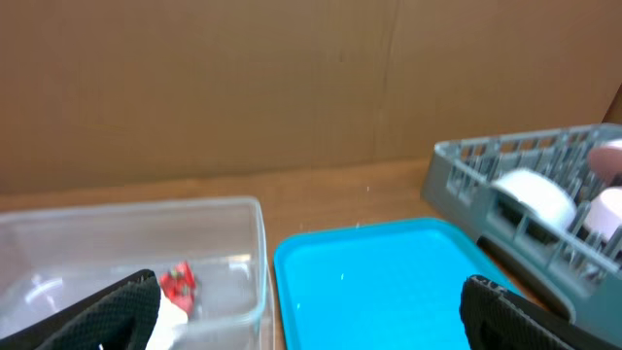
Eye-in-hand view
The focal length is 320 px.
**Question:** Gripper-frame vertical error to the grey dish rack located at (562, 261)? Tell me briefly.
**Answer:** Shift 0.189 m down.

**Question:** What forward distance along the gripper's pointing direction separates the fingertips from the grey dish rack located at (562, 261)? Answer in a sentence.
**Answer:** Counting only the direction the gripper points, the grey dish rack is ahead of the jaw tips by 0.228 m.

